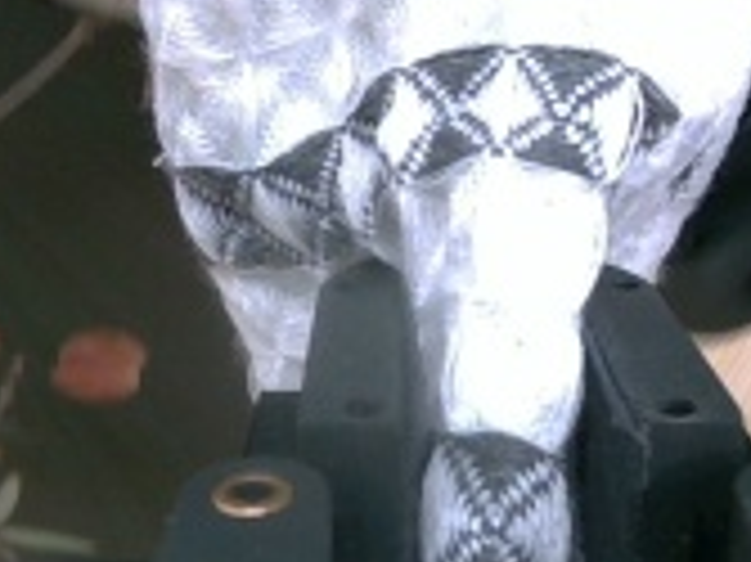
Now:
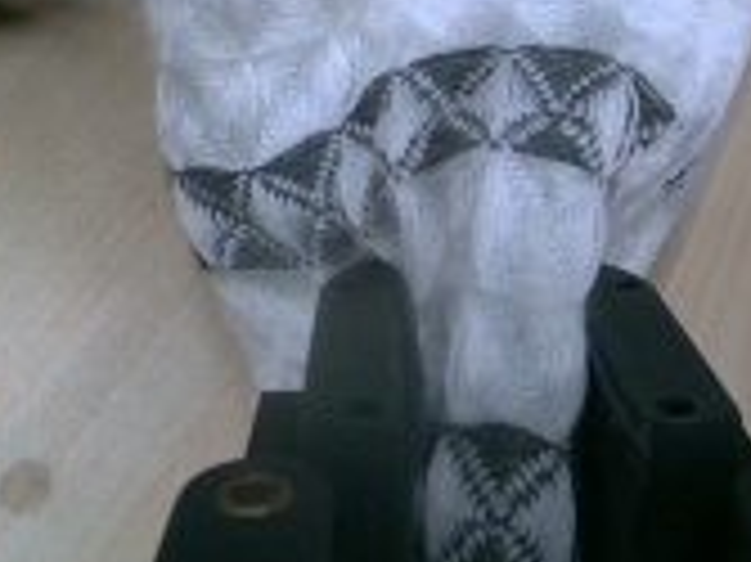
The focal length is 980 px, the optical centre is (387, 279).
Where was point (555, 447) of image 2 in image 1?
moved
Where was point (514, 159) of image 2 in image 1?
moved
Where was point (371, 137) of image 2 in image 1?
moved
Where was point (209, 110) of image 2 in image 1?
moved
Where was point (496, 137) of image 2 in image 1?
moved
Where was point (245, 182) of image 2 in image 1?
moved
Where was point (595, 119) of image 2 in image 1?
moved
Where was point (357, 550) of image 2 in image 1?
on the gripper
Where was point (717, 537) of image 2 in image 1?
on the gripper
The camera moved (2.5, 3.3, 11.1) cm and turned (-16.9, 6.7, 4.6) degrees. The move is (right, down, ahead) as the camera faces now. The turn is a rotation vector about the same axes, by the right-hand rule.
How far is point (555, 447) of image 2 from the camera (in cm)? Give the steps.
Same point in image 1: it moved, so can't triangulate
Depth by eye ≈ 7.8 cm
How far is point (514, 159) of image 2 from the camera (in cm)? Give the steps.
Same point in image 1: it moved, so can't triangulate
Depth by eye ≈ 8.2 cm
